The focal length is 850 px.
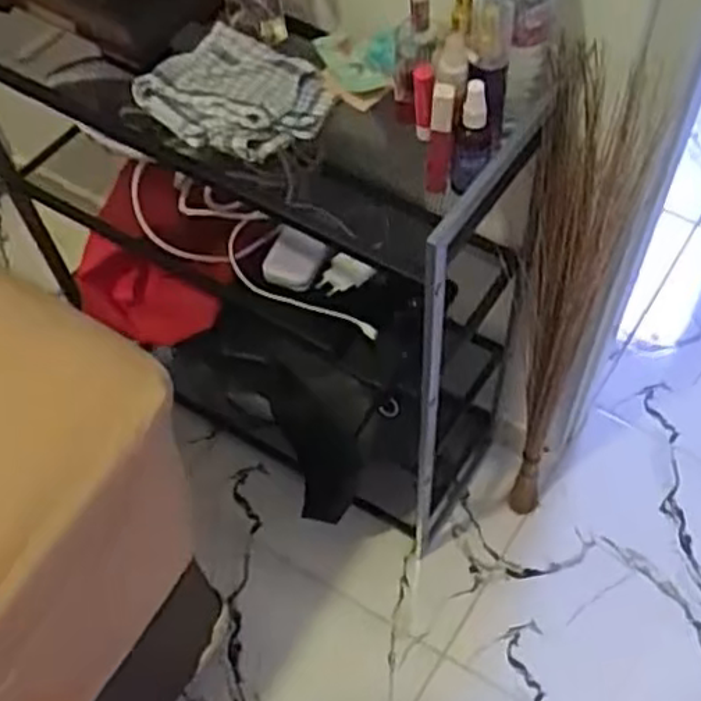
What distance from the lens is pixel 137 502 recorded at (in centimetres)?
88.7

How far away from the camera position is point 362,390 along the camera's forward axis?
1.073 m

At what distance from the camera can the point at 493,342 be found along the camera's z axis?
1.140 meters

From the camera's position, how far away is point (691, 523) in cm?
129.4

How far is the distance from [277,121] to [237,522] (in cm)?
71.0

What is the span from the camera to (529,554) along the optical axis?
1.288 meters

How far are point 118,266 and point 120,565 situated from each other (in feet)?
1.279

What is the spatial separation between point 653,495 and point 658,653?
0.252m

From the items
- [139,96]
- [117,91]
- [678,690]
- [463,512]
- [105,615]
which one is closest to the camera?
[139,96]

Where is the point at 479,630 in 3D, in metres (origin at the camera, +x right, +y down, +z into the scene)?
(0.191, 0.413, 1.221)

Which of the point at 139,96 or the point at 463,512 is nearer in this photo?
the point at 139,96

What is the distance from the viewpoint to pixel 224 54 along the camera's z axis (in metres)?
0.856

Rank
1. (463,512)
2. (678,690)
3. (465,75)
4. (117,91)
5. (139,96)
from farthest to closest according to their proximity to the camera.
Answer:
(463,512) → (678,690) → (117,91) → (139,96) → (465,75)

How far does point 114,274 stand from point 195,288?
11.5 cm

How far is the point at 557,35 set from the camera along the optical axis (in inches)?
29.73

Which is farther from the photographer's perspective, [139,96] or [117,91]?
[117,91]

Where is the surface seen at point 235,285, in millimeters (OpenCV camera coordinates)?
(-133, -76, 1047)

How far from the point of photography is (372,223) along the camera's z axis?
1.059m

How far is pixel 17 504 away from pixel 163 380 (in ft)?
0.776

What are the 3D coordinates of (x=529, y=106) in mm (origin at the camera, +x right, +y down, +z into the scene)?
(175, -235, 819)

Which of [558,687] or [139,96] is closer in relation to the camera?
[139,96]

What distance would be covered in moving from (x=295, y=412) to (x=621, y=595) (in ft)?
1.841

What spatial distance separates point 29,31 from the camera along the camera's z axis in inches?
37.05
